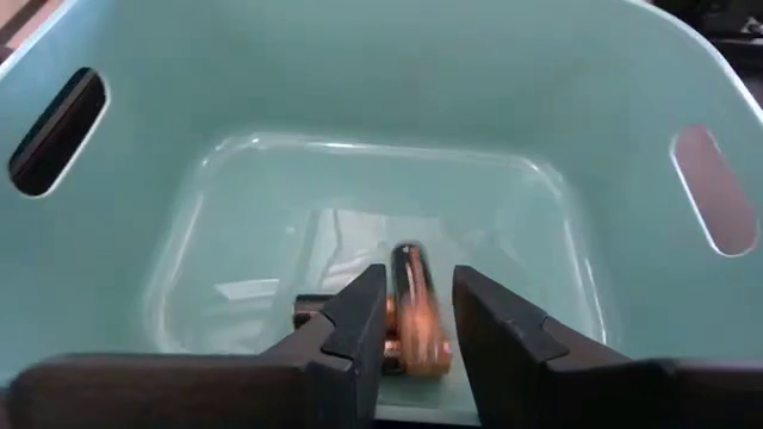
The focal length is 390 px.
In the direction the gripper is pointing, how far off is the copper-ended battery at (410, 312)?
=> Close to 9 millimeters.
